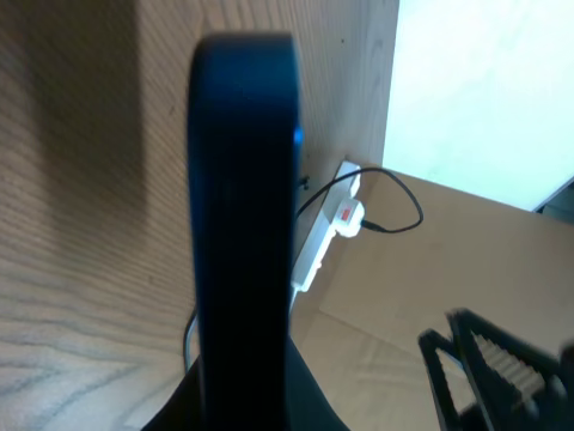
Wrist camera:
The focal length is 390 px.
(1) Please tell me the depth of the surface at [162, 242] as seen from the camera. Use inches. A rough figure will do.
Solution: 9 inches
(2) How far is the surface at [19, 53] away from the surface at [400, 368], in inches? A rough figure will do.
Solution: 36 inches
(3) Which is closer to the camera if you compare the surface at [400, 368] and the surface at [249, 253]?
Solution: The surface at [249, 253]
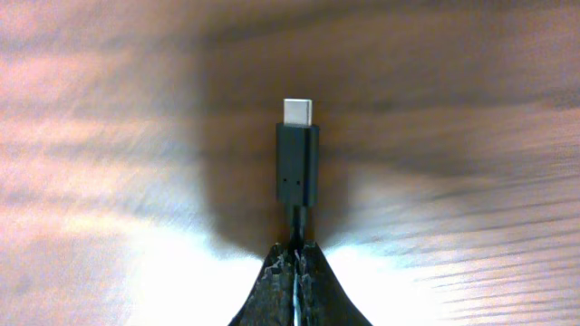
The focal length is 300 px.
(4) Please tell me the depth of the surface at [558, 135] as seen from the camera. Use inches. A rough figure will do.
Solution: 3 inches
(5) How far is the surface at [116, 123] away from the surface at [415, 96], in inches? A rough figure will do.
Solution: 3 inches
